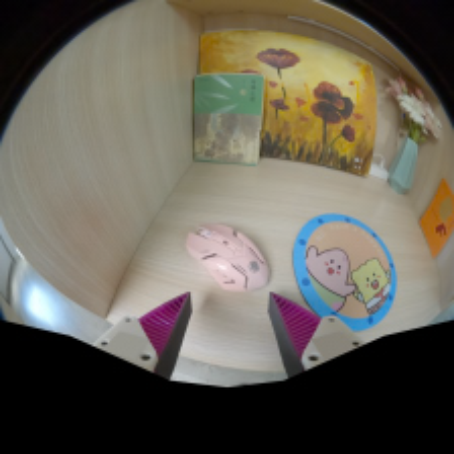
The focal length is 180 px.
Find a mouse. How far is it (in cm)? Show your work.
Pixel: (225, 252)
Edge pixels: (211, 273), (248, 238)
Apparent span = sqrt((248 - 211)^2 + (273 - 238)^2) = 51 px
Real span: about 6.3 cm
Distance = focal length * real span / apparent span = 180 * 6.3 / 51 = 22.2 cm
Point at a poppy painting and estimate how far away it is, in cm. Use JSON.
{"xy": [321, 98], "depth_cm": 30.2}
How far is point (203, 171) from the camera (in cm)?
40.9
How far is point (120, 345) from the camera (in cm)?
6.4
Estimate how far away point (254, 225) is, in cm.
28.5
